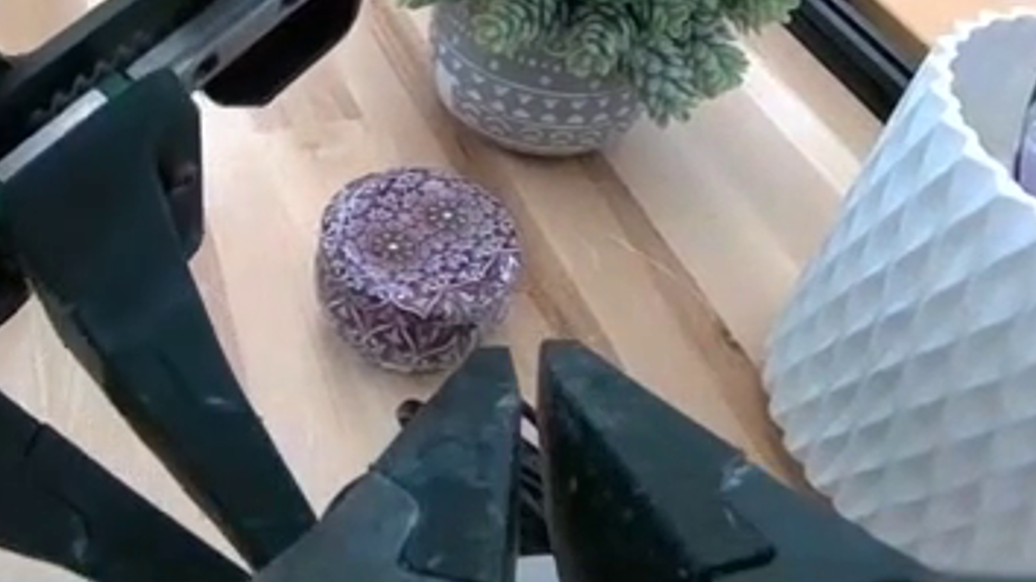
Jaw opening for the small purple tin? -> I'd put it at 0.057 m.
